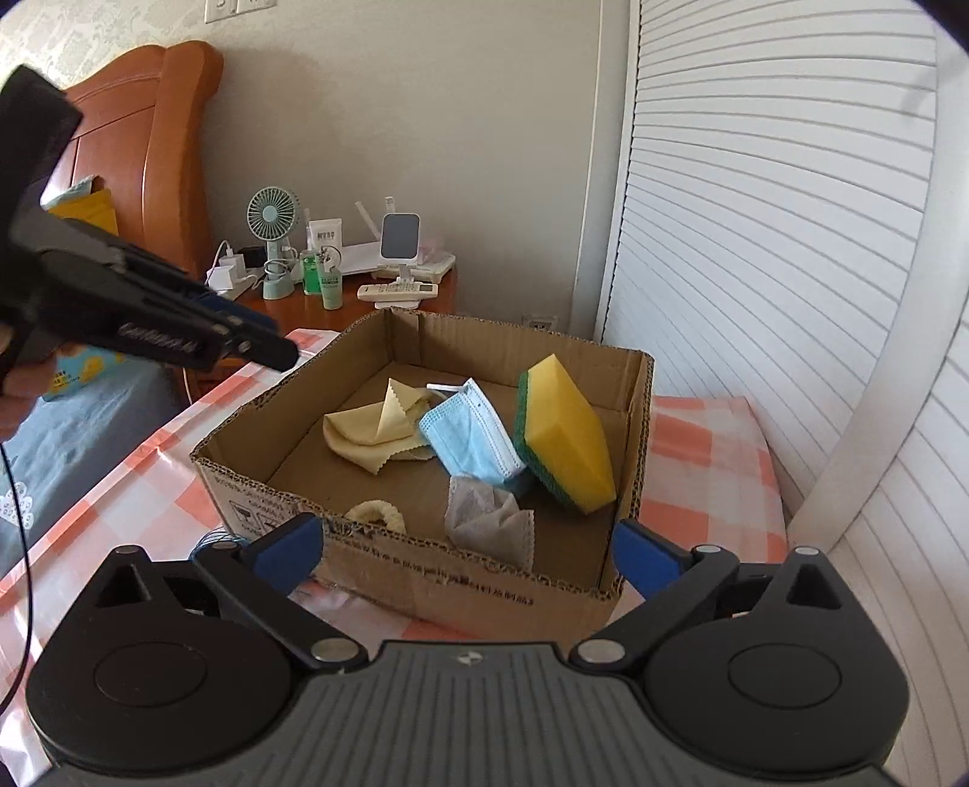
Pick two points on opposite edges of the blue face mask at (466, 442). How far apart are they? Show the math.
Actual span ≈ 4.8 cm
Endpoints: (441, 460), (500, 421)
Apparent span = sqrt((500 - 441)^2 + (460 - 421)^2) = 71 px
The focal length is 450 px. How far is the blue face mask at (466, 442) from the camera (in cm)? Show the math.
Depth = focal length * actual span / apparent span = 450 * 4.8 / 71 = 30.4 cm
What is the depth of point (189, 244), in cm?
70.5
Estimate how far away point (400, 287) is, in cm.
74.3
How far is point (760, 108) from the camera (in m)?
0.327
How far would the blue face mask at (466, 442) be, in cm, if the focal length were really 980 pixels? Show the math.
Depth = focal length * actual span / apparent span = 980 * 4.8 / 71 = 66.3 cm
